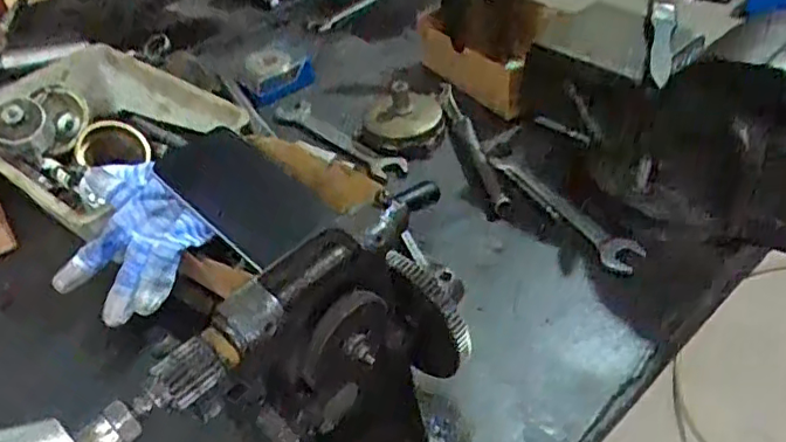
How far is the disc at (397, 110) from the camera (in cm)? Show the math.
Edges: (361, 124), (444, 124)
Actual span across the line of sight ≈ 7.7 cm
Apparent span = 444 - 361 = 83 px
Focal length ≈ 680 px
Depth = focal length · actual span / apparent span = 680 · 7.7 / 83 = 63.1 cm
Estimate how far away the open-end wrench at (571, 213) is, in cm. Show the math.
Edges: (492, 156), (643, 257)
Actual span across the line of sight ≈ 14.9 cm
Apparent span = √((643 - 492)² + (257 - 156)²) = 182 px
Depth = focal length · actual span / apparent span = 680 · 14.9 / 182 = 55.7 cm
